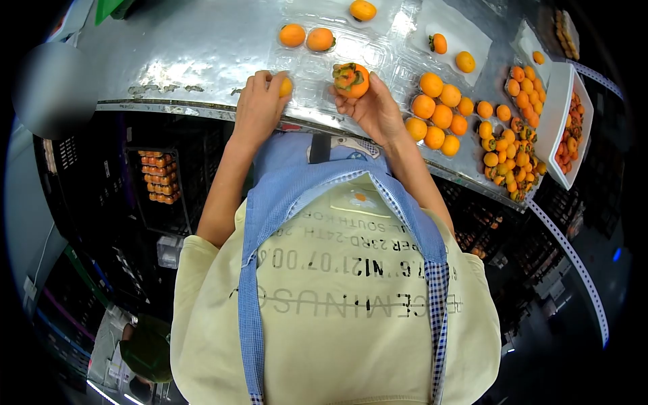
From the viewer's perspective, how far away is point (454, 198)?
3.461 feet

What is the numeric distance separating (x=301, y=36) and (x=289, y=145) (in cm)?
20.4

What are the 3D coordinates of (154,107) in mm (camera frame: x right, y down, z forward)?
(-365, -204, 310)

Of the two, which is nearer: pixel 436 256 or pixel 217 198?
pixel 436 256

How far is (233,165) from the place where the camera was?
29.2 centimetres

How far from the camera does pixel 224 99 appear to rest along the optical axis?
0.35 m

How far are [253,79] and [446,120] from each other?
1.268 feet

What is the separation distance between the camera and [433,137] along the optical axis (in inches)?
15.10

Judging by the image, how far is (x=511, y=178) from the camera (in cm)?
46.4

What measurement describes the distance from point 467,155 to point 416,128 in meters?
0.22

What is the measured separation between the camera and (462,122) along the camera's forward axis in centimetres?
36.6

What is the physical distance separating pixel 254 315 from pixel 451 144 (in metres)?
0.48

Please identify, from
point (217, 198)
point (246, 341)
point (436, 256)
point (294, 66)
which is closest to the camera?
point (246, 341)

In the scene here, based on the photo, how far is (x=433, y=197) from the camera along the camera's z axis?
310 mm

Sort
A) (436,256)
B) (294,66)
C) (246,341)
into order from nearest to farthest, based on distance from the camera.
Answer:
(246,341) → (436,256) → (294,66)

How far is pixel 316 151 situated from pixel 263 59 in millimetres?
221

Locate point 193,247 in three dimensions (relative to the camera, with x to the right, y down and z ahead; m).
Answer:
(-0.172, 0.064, 0.239)

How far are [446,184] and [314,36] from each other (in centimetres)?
118.6

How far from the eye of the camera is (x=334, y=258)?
0.16 meters

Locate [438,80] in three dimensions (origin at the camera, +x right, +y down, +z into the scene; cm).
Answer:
(23.7, -24.3, 31.8)

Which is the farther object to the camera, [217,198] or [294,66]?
[294,66]

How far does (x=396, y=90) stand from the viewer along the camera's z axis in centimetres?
36.2
